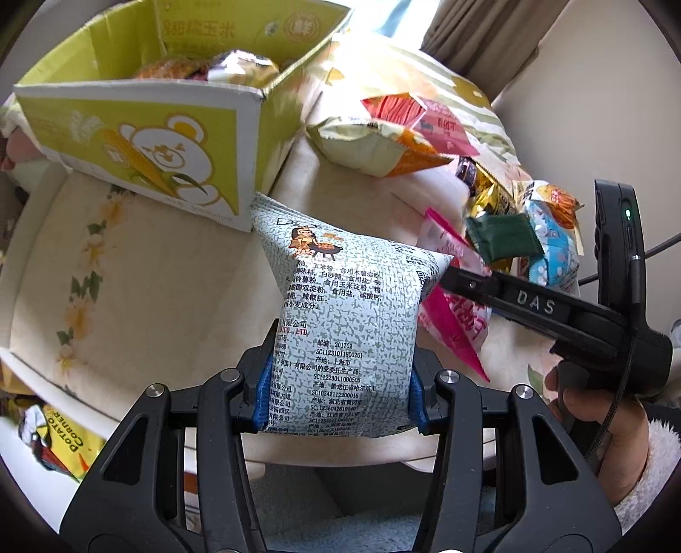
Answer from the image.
distance from the spot at [482, 70] to the spot at [374, 349] (metres): 1.539
farther of the spot at [255, 328] and the spot at [374, 349]: spot at [255, 328]
camera range to the spot at [482, 70] (metres): 0.960
viewer distance to the spot at [297, 180] (metres): 0.229
camera proximity the spot at [239, 314] vs the spot at [376, 423]: spot at [376, 423]
the spot at [192, 425] range from camera (metres): 0.061
est. distance the spot at [255, 328] to the spot at [297, 180] (metres): 0.134
